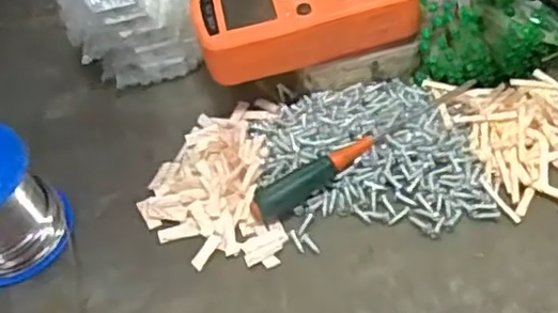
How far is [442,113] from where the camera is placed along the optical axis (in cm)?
38.2

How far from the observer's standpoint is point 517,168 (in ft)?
1.17

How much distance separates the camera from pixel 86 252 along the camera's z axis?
14.71 inches

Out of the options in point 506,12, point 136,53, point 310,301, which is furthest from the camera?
point 136,53

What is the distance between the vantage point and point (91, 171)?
0.41m

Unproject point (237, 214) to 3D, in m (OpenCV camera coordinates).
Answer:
(-0.022, 0.031, 0.368)

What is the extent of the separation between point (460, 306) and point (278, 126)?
14.6 cm

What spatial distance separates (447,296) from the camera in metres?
0.33

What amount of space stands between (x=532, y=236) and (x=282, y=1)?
0.19m

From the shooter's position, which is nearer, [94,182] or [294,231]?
[294,231]

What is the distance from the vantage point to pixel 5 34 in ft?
1.69

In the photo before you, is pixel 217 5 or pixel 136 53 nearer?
pixel 217 5

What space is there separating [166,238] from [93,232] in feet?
0.14

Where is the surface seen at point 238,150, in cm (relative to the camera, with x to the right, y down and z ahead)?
(-2.2, -0.4, 38.7)

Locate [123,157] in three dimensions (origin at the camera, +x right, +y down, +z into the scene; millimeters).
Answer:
(-92, 1, 411)

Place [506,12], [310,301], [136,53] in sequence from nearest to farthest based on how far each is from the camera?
[310,301] < [506,12] < [136,53]

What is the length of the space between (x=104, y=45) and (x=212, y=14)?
0.270ft

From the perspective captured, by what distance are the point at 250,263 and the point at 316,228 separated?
0.130 feet

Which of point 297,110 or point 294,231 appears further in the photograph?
point 297,110

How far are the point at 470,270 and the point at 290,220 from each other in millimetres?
99

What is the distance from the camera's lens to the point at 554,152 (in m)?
0.36

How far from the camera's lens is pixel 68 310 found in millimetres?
355

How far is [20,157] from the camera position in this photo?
0.35 meters
